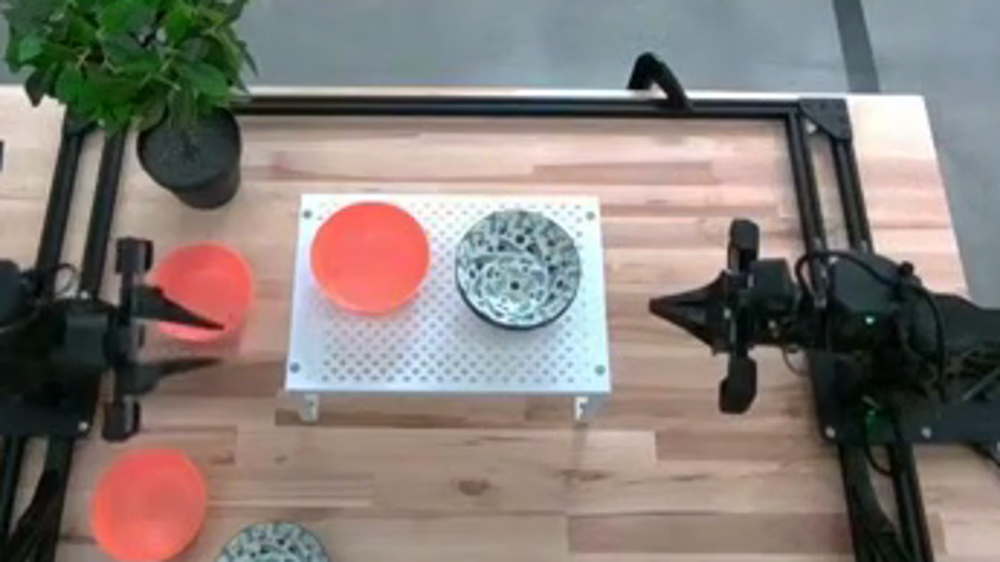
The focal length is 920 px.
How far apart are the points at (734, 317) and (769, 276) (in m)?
0.08
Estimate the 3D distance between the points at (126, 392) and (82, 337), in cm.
8.3
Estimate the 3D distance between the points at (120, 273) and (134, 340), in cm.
6.6
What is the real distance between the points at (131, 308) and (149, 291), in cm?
3.4
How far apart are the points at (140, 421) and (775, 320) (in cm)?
58.7
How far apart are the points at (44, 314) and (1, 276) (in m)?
0.07
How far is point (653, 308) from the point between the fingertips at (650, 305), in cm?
0.6
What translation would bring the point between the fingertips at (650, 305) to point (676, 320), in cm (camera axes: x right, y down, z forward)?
2.4, 1.4, -0.7
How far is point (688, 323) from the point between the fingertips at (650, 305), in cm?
4.0
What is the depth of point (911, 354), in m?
0.83
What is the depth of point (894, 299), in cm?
79.1
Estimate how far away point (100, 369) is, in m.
0.76
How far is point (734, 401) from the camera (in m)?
0.86
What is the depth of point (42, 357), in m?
0.82
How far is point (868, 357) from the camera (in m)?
0.93
